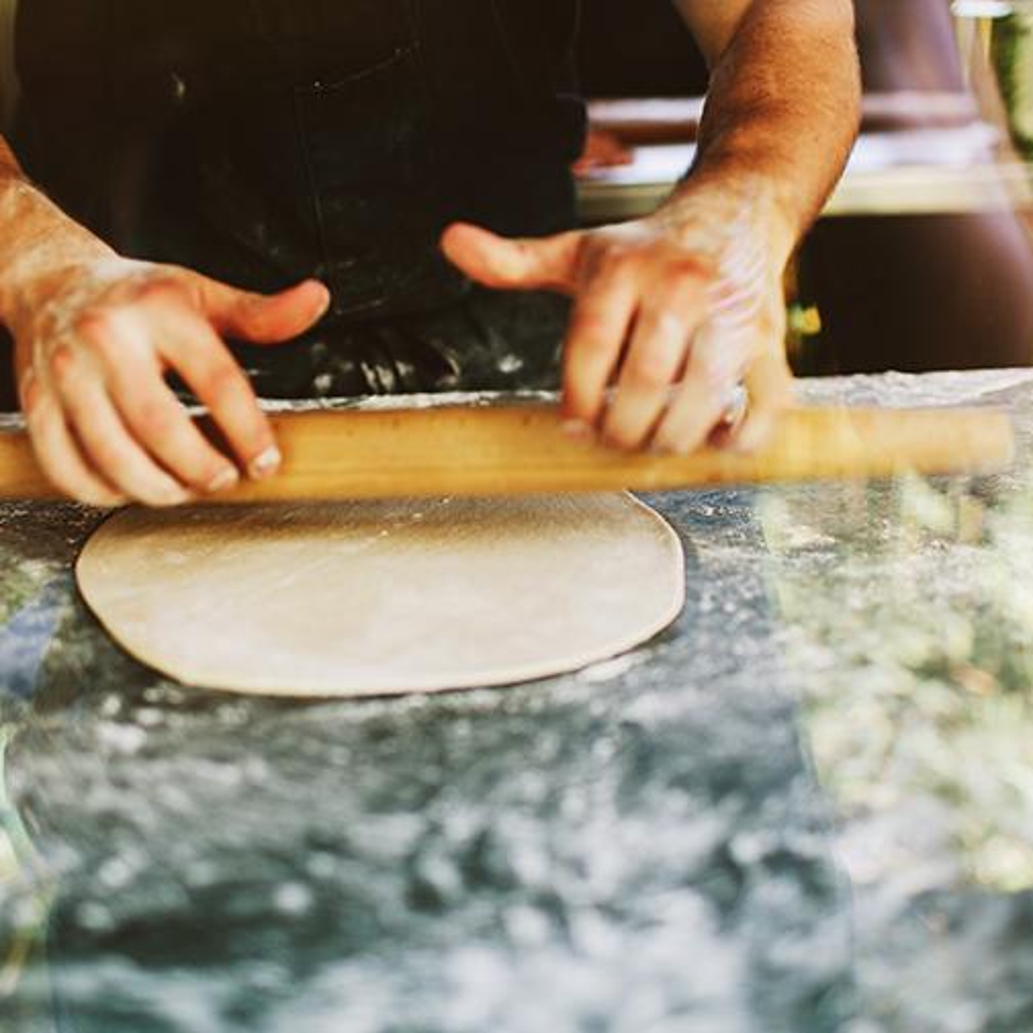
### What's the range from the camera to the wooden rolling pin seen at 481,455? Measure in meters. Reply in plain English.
In this image, the depth of the wooden rolling pin seen at 481,455 is roughly 0.681 m.

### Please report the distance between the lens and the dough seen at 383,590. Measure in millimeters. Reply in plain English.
The estimated depth of the dough seen at 383,590 from the camera is 663 mm.

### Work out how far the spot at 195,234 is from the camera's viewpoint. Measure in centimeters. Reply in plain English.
The range from the camera to the spot at 195,234 is 95.3 cm.

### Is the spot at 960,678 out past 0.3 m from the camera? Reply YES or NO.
YES

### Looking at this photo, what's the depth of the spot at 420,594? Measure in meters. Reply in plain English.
The depth of the spot at 420,594 is 0.658 m.

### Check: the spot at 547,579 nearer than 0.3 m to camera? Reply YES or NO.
NO

